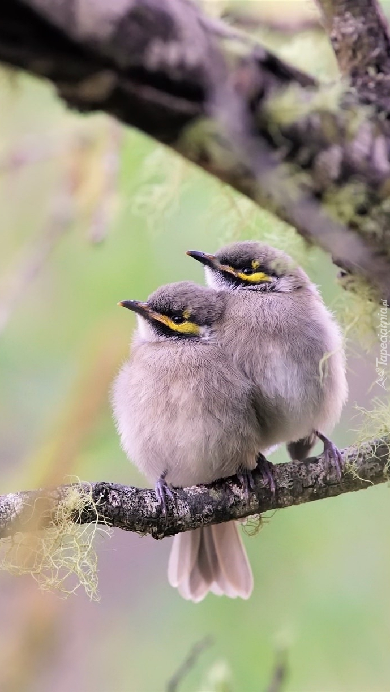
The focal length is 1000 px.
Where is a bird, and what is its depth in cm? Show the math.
Pixel: (189, 425)
Edges: (167, 284), (214, 592)
Apparent size = √((214 − 167)² + (592 − 284)²) = 312 px
Real size ≈ 9.0 cm
Depth = focal length × real size ÷ apparent size = 1000 × 9.0 ÷ 312 = 28.8 cm
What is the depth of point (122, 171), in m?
0.287
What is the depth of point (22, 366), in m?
0.348
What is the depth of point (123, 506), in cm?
24.3
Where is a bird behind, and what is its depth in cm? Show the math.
Pixel: (281, 344)
Edges: (239, 243), (339, 473)
Apparent size = √((339 − 239)² + (473 − 243)²) = 251 px
Real size ≈ 7.2 cm
Depth = focal length × real size ÷ apparent size = 1000 × 7.2 ÷ 251 = 28.7 cm
